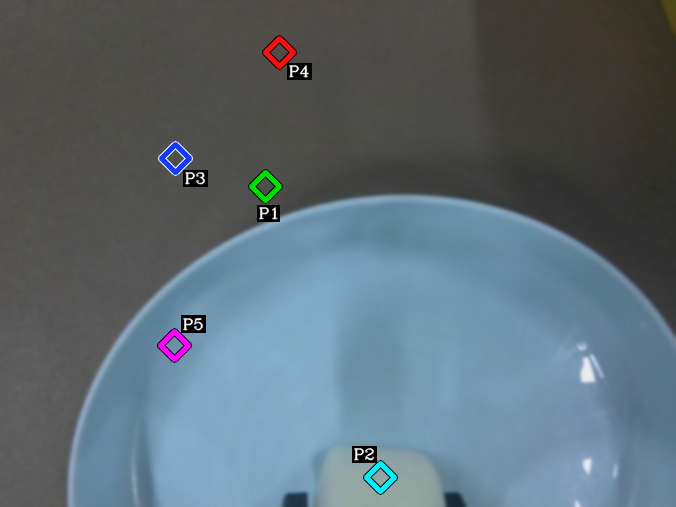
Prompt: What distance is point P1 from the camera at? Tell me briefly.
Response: Roughly 14.5 centimeters from the viewpoint.

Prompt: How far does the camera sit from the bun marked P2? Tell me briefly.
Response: Maybe 13.7 centimeters.

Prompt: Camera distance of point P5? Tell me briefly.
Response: Roughly 14.3 centimeters.

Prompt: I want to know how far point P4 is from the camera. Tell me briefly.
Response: Around 13.8 centimeters.

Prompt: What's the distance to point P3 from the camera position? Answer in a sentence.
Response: The camera is 14.2 centimeters from point P3.

